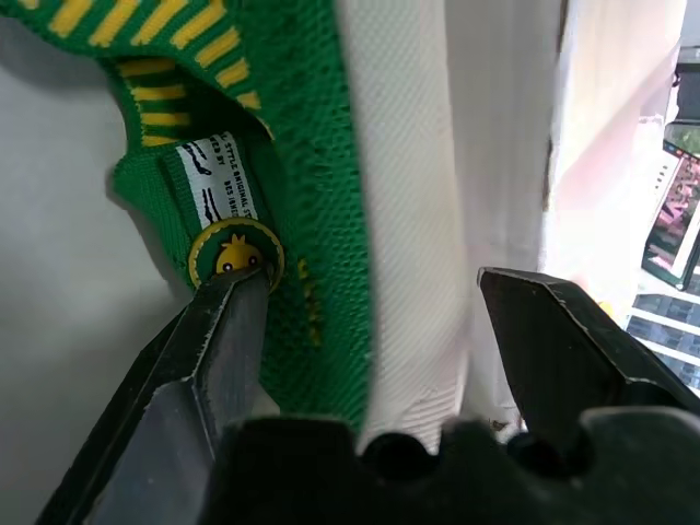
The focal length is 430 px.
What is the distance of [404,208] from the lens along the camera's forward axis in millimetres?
92

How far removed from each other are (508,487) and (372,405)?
0.176 feet

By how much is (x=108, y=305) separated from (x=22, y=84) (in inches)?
1.98

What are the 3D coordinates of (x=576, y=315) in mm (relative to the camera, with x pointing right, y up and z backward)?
(38, -9, -71)

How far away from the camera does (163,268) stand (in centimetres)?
11.4

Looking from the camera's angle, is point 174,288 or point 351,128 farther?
point 174,288

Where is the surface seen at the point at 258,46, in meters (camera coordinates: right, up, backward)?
(-0.016, 0.041, -0.081)

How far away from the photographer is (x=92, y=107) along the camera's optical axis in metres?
0.09

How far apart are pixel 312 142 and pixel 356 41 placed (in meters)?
0.02

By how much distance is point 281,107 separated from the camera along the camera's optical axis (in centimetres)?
8.4

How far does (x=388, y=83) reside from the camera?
8.2 centimetres

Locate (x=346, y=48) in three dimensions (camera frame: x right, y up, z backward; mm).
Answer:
(0, 39, -78)

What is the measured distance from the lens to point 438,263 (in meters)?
0.10

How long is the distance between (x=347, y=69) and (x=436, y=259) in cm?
4.4

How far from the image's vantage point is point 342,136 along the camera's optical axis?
84 mm

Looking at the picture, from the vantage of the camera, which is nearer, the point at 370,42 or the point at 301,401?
the point at 370,42

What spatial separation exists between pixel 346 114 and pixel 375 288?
0.121 feet

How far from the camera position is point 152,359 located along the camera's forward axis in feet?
0.21

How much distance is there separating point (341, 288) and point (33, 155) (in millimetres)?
69

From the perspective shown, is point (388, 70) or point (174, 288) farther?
point (174, 288)

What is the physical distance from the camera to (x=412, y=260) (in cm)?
9.5
